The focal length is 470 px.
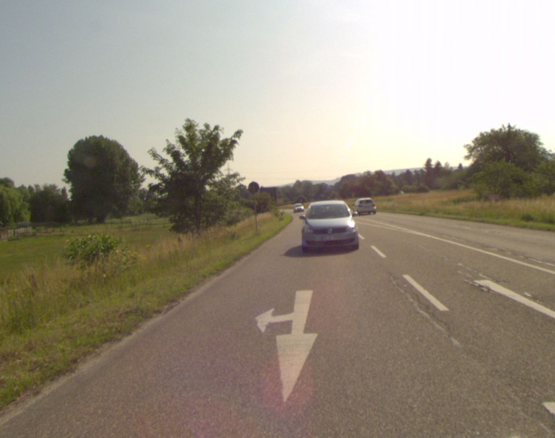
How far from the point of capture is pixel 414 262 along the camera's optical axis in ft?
38.5

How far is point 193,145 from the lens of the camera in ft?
80.2

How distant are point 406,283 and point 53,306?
6390 mm

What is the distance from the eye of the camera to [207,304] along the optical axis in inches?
330

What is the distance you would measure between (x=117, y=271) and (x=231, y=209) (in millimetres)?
13307

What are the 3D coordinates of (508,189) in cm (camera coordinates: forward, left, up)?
(4528, -2353, 303)

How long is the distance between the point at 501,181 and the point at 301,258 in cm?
3918

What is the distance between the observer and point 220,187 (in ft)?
84.0

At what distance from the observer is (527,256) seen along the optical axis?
11357 millimetres

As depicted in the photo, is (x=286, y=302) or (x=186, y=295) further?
(x=186, y=295)

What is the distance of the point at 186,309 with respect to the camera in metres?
8.13

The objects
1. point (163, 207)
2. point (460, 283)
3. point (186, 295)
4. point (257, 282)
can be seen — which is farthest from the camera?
point (163, 207)

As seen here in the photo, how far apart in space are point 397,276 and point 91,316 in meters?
5.91

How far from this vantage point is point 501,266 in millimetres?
10110

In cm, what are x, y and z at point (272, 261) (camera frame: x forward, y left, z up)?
(1374, 5, -124)

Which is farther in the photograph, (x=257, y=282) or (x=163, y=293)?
(x=257, y=282)

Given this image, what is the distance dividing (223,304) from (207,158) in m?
17.1

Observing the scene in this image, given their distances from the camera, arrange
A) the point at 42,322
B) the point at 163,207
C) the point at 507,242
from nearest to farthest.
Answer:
the point at 42,322 → the point at 507,242 → the point at 163,207

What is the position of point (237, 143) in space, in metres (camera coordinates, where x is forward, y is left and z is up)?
(24.79, 1.93, 3.95)

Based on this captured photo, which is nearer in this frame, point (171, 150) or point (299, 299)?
point (299, 299)

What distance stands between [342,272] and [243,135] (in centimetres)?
1560

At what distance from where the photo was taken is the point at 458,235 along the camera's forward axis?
694 inches

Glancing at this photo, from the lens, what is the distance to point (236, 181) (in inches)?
1077
